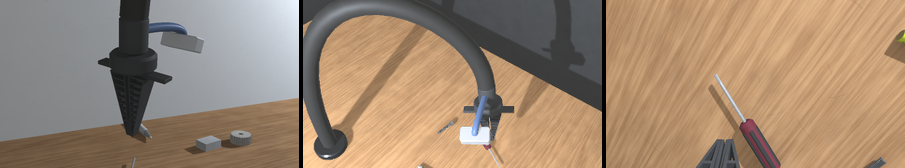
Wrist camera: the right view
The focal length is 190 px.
depth of the screwdriver at pixel (x=754, y=137):
20 cm
distance camera to the spot at pixel (x=642, y=76):
23 cm
the spot at pixel (x=876, y=78) distance to camera:
19 cm
the spot at pixel (x=883, y=121) observed depth:
20 cm
the spot at pixel (x=898, y=156) depth:
20 cm
camera-to-spot at pixel (x=743, y=46) distance:
20 cm
the spot at pixel (x=670, y=7) distance to camera:
20 cm
